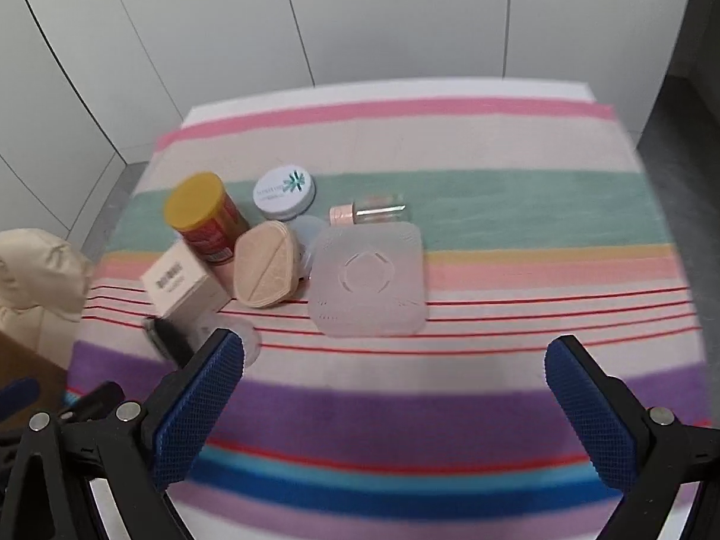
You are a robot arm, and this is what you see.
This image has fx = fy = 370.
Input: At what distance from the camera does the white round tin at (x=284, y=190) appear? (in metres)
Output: about 0.309 m
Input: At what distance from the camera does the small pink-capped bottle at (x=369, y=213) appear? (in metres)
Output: about 0.295 m
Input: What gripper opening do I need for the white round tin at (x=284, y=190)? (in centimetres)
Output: about 5.5 cm
